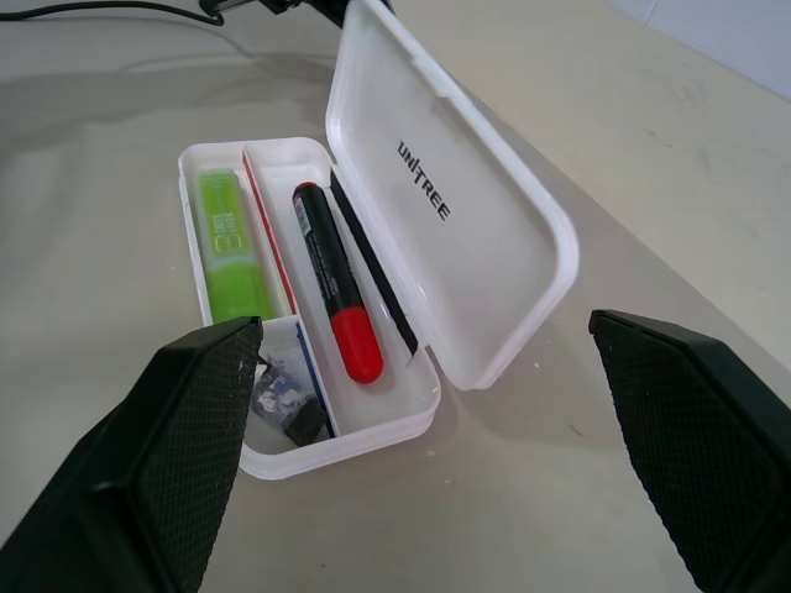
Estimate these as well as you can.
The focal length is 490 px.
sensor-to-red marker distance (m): 0.25
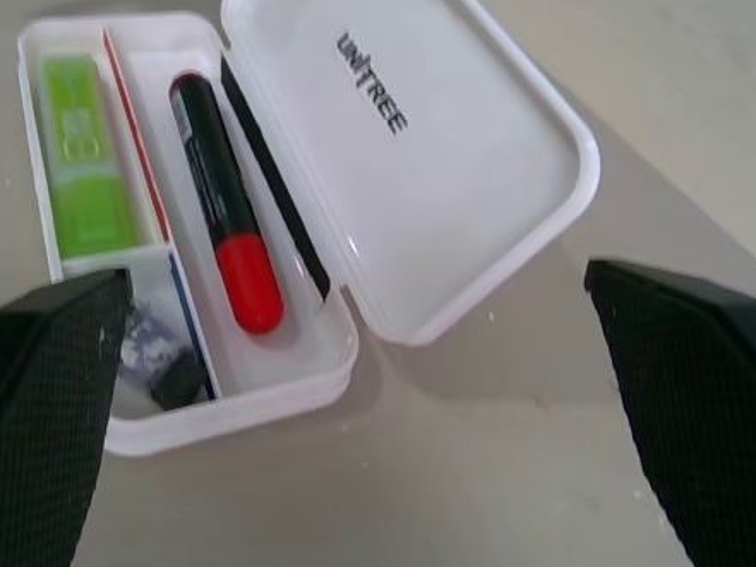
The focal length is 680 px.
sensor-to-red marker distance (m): 0.25
